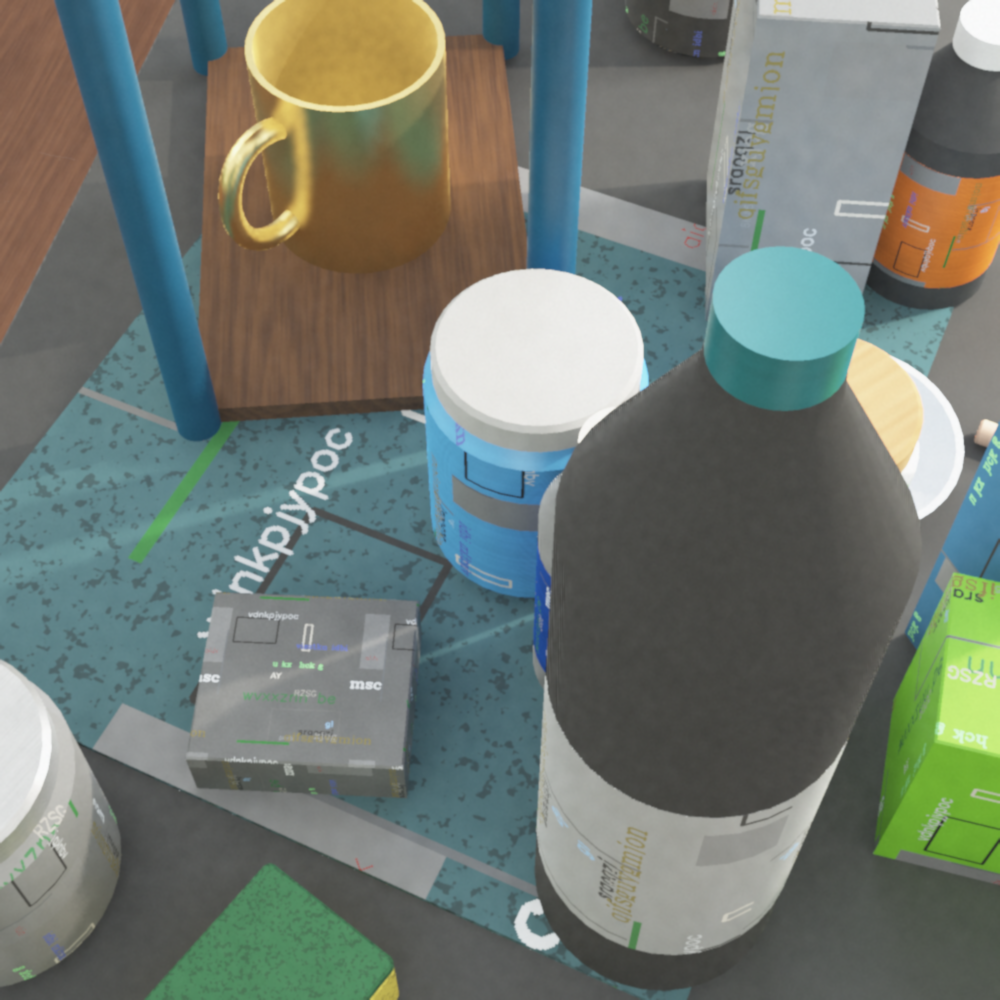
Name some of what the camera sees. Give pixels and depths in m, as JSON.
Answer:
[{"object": "jar", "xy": [517, 409], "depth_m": 0.536}]

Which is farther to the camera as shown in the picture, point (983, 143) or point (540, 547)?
point (983, 143)

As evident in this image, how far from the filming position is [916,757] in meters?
0.516

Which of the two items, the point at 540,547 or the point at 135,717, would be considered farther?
the point at 135,717

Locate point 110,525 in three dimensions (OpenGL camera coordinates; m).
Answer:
(-0.164, -0.011, -0.645)

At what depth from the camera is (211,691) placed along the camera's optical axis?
0.571 meters

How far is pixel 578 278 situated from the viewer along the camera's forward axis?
0.571 meters

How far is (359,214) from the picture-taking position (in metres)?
0.681

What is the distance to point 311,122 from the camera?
63.9 centimetres

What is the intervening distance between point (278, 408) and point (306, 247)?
8.5 cm

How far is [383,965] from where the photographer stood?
50.7 centimetres

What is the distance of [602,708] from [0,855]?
20.7 cm

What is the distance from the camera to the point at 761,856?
443mm

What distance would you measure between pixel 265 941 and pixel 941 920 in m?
0.241

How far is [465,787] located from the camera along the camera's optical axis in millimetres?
579

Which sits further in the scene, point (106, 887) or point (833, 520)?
point (106, 887)

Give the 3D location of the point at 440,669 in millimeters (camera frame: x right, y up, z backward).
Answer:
(-24, -67, -607)

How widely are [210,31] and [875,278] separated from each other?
35.6 centimetres
